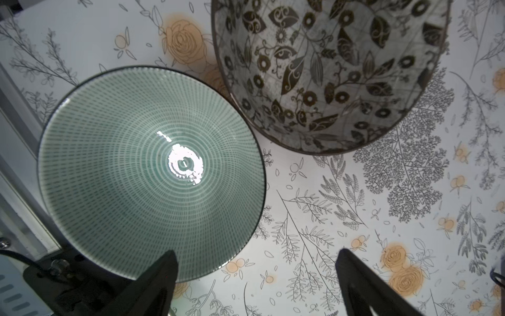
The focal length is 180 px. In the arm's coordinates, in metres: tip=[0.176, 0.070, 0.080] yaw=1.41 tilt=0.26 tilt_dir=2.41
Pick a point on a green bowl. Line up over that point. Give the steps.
Green bowl: pixel (150, 175)
Where the gripper would land: (253, 243)
Offset right in the picture ~ -0.071 m
Offset up in the picture ~ 0.028 m
Picture right, in the arm's axes = (cos(yaw), sin(yaw)) = (cos(1.41), sin(1.41)) = (0.160, 0.987)
Picture up, in the arm's axes = (-sin(yaw), cos(yaw)) = (-0.987, 0.160)
Move = offset right * picture right + offset up * picture up = -0.071 * (0.160, 0.987) + 0.028 * (-0.987, 0.160) = (-0.039, -0.066) m
Target = tip + move = (0.176, 0.070) + (-0.039, -0.066) = (0.137, 0.004) m
Length of the move = sqrt((-0.039)**2 + (-0.066)**2) = 0.077 m
Lined up before moving (within 0.02 m)? 0.077 >= 0.02, so no
